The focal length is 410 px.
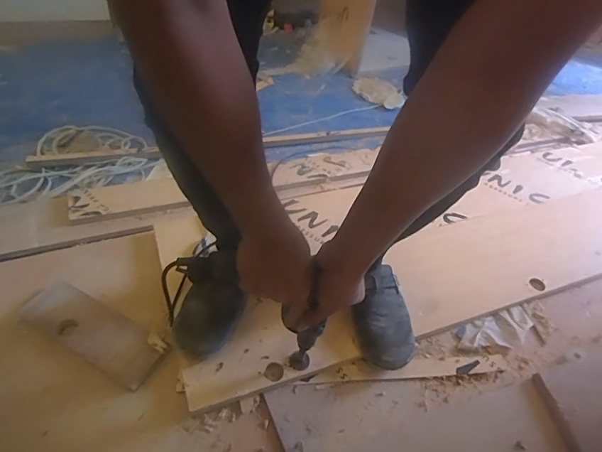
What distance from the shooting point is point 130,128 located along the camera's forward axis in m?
1.336

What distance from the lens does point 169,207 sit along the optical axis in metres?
1.007

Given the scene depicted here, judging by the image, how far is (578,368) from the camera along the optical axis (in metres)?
0.776

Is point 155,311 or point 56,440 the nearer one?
point 56,440

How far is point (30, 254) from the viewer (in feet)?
2.812

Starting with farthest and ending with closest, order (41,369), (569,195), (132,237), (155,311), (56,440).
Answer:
1. (569,195)
2. (132,237)
3. (155,311)
4. (41,369)
5. (56,440)

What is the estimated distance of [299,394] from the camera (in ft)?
2.300

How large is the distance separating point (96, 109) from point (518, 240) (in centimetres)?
134.7

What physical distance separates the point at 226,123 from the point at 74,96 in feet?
4.247

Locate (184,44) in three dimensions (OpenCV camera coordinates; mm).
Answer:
(-78, -121, 271)

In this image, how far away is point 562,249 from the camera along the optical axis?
100.6cm

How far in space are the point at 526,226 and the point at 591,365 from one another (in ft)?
1.277

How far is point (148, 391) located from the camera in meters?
0.672

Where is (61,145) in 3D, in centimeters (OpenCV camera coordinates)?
(-67.8, -22.8, 114.9)

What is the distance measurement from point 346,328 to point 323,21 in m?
1.487

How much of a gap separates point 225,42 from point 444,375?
695 millimetres

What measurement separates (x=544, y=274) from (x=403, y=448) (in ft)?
1.799

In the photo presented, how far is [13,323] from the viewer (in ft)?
2.376

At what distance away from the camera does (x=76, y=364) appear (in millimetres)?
684

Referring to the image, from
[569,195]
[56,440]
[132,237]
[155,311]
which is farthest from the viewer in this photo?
[569,195]

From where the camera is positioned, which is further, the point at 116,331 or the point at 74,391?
the point at 116,331

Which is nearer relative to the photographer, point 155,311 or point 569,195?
point 155,311

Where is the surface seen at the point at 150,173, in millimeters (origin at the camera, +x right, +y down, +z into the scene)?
(-422, -149, 1142)
